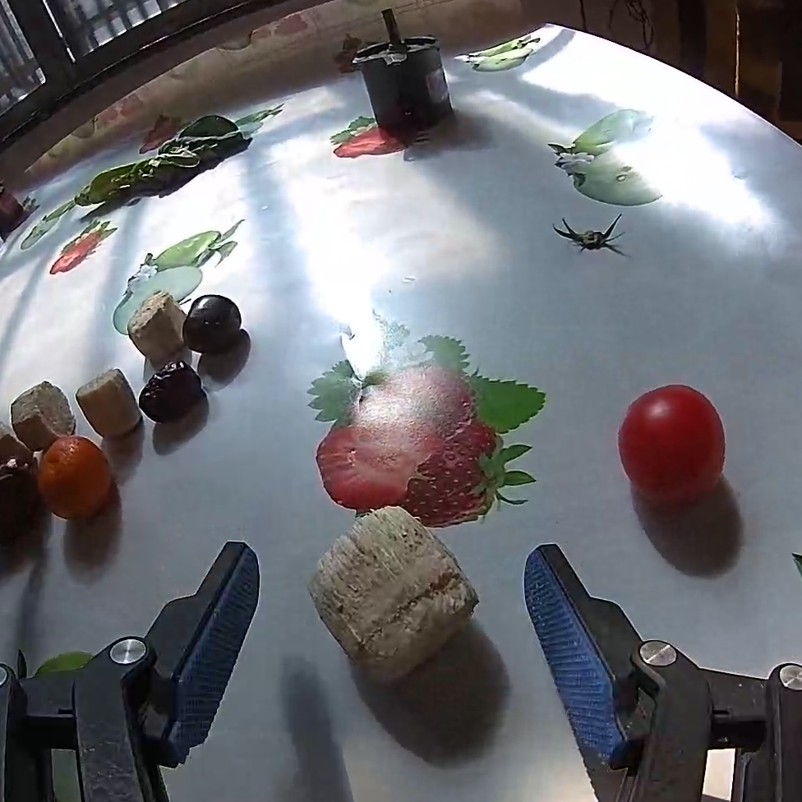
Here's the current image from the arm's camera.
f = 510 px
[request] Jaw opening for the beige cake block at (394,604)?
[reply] 3.2 cm
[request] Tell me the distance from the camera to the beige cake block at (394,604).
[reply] 9.9 cm
